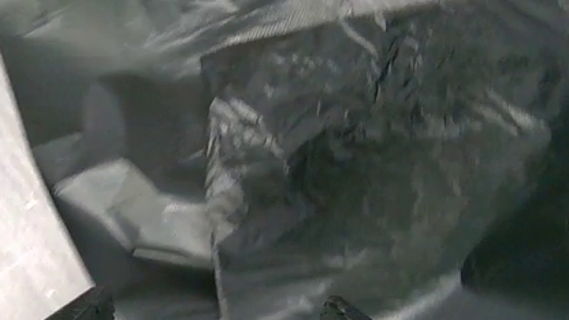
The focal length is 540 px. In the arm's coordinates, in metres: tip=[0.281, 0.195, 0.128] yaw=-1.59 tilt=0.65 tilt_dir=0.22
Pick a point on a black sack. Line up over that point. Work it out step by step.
Black sack: pixel (395, 153)
Spot straight below the gripper: (252, 233)
Error right in the image ≈ 0.057 m
Error up in the image ≈ 0.034 m
Image right, in the arm's axes = (cos(yaw), sin(yaw)) = (cos(-1.59), sin(-1.59)) = (-0.019, -1.000)
Image up, in the arm's axes = (-sin(yaw), cos(yaw)) = (1.000, -0.019)
Move = error right × image right + error up × image up = 0.057 × (-0.019, -1.000) + 0.034 × (1.000, -0.019) = (0.033, -0.058) m
Target = tip + move = (0.281, 0.195) + (0.033, -0.058) = (0.314, 0.137) m
Length of the move = √(0.033² + (-0.058)²) = 0.067 m
Lined up before moving (within 0.02 m)? 0.067 ≥ 0.02, so no
